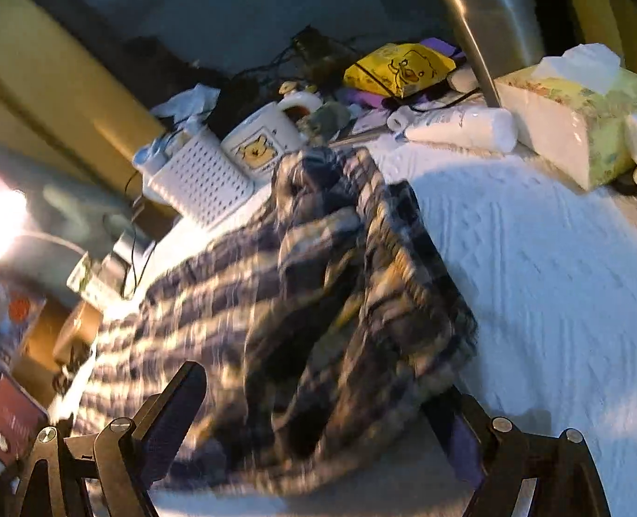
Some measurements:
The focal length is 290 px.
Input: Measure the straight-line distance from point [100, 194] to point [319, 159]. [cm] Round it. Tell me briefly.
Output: Straight-line distance, point [100, 194] to point [319, 159]: 42 centimetres.
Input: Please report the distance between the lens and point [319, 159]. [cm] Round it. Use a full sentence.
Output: From where the picture was taken, point [319, 159] is about 15 centimetres away.
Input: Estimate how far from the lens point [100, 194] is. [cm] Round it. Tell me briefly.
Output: The depth at point [100, 194] is 36 centimetres.
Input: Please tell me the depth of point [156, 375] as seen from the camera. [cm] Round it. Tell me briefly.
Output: From the lens, point [156, 375] is about 20 centimetres away.
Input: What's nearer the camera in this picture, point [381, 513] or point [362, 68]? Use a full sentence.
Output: Of point [381, 513] and point [362, 68], the lower depth value goes to point [381, 513].
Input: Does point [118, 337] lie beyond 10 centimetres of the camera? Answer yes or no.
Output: yes
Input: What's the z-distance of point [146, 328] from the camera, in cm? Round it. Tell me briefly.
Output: The camera sees point [146, 328] at a depth of 26 centimetres.
